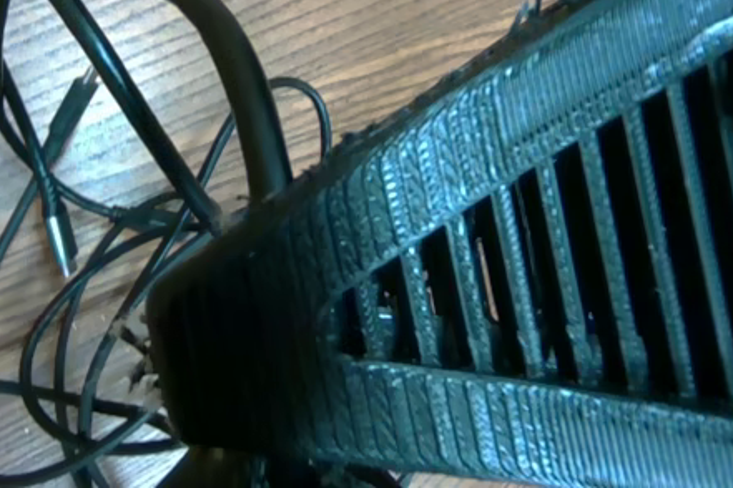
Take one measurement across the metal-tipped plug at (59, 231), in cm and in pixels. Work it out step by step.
Actual size ≈ 3.1 cm
Edges: (53, 208), (71, 274)
Size in pixels = √((71 − 53)² + (274 − 208)²) = 68 px
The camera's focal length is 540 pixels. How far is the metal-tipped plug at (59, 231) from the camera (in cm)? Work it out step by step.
Depth = focal length × actual size / size in pixels = 540 × 3.1 / 68 = 24.6 cm
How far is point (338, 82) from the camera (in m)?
0.31
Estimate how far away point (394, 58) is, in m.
0.33
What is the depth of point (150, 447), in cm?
25.5
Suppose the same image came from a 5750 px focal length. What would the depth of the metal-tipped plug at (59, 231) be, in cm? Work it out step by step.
Depth = focal length × actual size / size in pixels = 5750 × 3.1 / 68 = 262.1 cm
